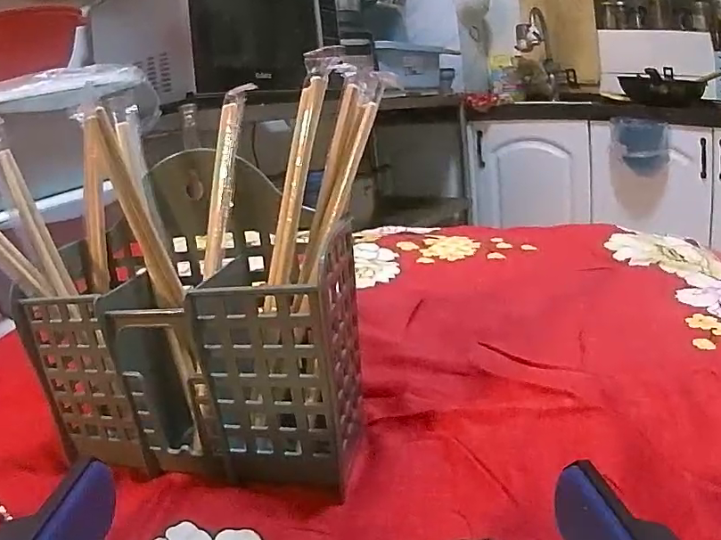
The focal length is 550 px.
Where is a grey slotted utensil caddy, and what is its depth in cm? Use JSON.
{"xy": [273, 395], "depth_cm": 24.4}
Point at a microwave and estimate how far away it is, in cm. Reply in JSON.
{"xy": [203, 28], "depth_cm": 84.9}
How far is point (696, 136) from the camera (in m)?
1.316
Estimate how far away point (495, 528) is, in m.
0.210
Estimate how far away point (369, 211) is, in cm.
142.3
